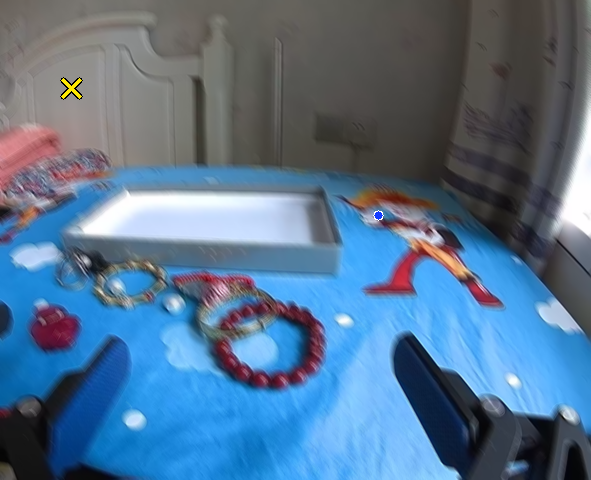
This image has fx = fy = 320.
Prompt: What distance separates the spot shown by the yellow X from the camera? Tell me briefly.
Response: Maybe 95.5 cm.

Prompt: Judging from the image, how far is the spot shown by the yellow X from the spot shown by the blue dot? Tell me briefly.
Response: roughly 129.4 cm

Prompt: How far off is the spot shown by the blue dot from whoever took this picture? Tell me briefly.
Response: About 45.2 cm from the camera.

